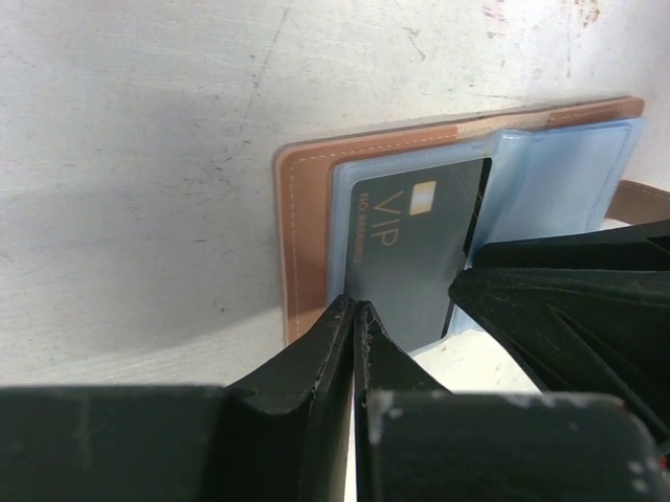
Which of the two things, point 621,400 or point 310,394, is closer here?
point 310,394

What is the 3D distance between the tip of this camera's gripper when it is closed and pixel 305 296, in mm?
17

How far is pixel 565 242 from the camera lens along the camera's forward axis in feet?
0.527

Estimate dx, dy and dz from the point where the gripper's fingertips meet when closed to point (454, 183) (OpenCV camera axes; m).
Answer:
(0.034, -0.041, 0.001)

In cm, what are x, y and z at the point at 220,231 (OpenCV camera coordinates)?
(-3.1, -0.5, 12.8)

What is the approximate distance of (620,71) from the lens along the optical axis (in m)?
0.167

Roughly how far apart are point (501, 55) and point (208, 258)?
10.9cm

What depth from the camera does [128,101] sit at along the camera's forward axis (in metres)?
0.101

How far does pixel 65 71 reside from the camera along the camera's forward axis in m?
0.093

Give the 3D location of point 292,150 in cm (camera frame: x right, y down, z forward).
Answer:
(-1.1, -2.7, 12.3)

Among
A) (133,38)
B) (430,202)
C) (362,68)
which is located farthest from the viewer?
(430,202)

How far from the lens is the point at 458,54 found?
0.431 ft

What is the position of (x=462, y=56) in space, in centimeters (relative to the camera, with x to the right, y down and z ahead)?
(3.8, -5.8, 13.2)

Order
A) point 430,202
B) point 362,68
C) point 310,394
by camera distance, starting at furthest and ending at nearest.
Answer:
point 430,202
point 362,68
point 310,394

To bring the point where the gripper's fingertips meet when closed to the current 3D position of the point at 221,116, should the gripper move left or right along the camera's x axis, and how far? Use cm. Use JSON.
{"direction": "left", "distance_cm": 3.4}

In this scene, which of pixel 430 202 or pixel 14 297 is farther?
pixel 430 202

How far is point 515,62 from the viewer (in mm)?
142

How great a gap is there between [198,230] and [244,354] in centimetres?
5.3

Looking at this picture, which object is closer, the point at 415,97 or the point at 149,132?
the point at 149,132

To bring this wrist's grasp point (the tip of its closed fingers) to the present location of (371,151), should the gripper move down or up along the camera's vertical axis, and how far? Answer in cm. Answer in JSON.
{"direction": "up", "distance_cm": 4.8}

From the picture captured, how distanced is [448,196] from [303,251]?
0.053m

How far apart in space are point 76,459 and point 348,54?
109mm

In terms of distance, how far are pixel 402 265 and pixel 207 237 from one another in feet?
0.222

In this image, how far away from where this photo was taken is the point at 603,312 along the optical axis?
0.425 feet

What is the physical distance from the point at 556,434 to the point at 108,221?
0.110 m

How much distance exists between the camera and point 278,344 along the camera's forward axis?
0.536 feet

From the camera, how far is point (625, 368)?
131 mm
